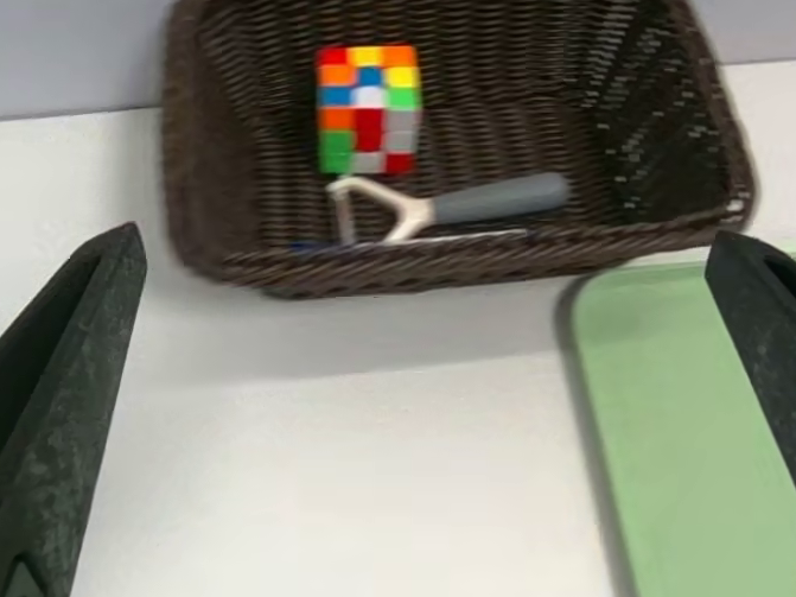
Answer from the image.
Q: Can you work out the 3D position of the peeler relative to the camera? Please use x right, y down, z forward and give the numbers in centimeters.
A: 9.0, -4.6, 45.4
